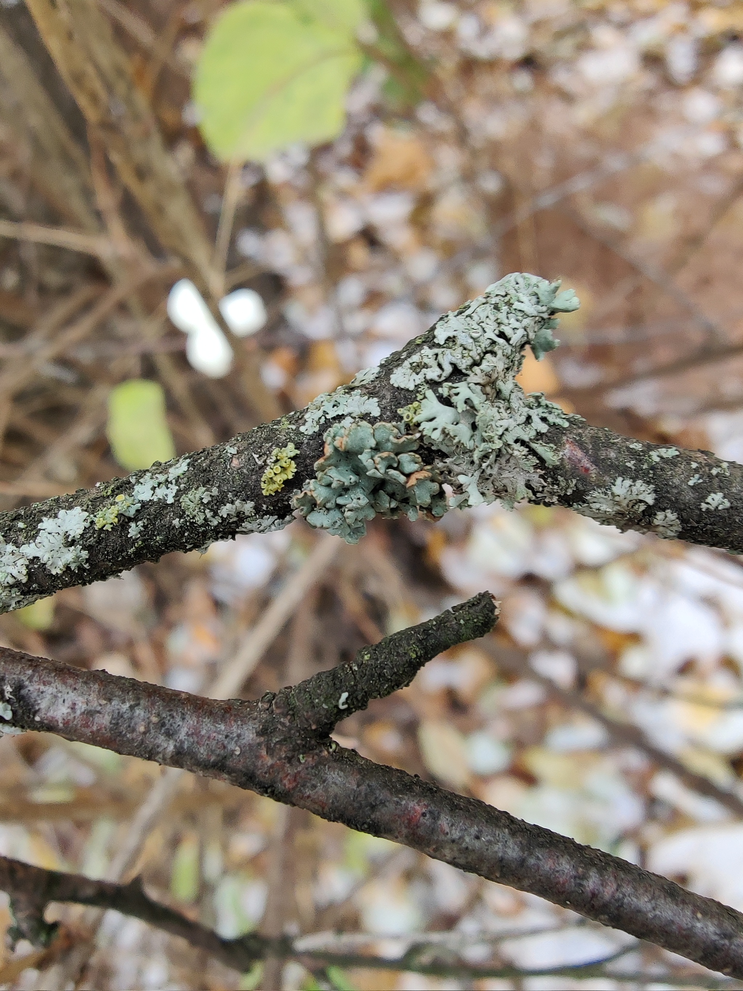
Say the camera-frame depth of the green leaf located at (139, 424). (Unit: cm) About 26.2 cm
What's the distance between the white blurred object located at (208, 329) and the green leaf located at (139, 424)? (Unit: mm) About 57 mm
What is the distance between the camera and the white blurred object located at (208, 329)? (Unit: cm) About 30.6 cm
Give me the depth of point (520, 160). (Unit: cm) About 41.6 cm
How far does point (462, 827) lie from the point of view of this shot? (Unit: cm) About 14.3 cm
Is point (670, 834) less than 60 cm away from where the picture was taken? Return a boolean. True
